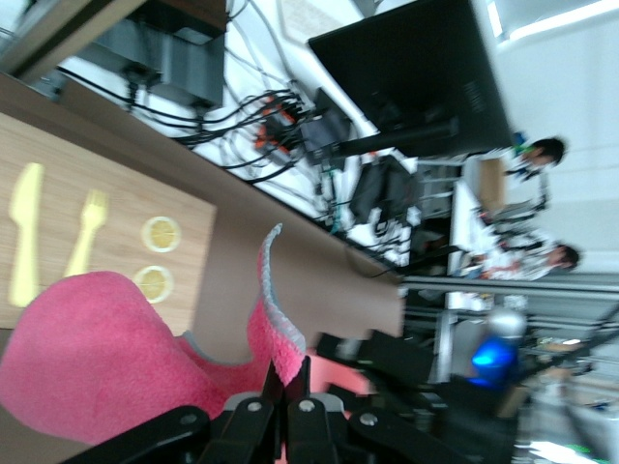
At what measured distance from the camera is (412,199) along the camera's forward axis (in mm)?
1349

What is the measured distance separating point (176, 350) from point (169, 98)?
0.568m

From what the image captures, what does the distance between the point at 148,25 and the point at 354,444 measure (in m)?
0.637

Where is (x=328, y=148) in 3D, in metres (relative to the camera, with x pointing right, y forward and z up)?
(0.040, 0.944, 0.221)

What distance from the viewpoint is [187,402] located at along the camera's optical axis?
15.2 cm

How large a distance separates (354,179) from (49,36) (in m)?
0.863

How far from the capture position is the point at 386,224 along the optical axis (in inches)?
49.73

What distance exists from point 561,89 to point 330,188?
2.640m

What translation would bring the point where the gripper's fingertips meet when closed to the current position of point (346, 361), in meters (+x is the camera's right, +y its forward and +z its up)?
(0.037, 0.129, -0.036)

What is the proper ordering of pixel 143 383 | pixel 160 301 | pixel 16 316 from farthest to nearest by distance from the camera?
pixel 160 301 > pixel 16 316 > pixel 143 383

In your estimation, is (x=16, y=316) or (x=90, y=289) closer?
(x=90, y=289)

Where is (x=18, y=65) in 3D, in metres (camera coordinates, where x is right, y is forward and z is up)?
(-0.337, 0.427, 0.196)

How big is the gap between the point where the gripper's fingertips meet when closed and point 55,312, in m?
0.108

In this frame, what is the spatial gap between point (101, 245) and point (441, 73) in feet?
2.327

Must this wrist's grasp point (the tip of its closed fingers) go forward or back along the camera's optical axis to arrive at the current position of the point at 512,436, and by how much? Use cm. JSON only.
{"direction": "forward", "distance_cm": 8.3}

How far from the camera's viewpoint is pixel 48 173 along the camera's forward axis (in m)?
0.481

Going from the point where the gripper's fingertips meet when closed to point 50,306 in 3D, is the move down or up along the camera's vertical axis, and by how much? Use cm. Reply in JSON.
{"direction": "up", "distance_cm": 3.0}

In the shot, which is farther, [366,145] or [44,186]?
[366,145]

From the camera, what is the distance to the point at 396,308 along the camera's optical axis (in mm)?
1389

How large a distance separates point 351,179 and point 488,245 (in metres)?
1.875

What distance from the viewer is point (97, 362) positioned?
15.7 centimetres

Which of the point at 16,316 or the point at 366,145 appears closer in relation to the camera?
the point at 16,316

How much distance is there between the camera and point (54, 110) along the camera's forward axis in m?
0.495

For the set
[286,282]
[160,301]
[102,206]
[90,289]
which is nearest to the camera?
[90,289]

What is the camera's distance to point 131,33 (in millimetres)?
534

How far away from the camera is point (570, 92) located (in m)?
2.731

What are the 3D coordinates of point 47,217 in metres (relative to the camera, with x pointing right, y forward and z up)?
(-0.341, 0.478, 0.025)
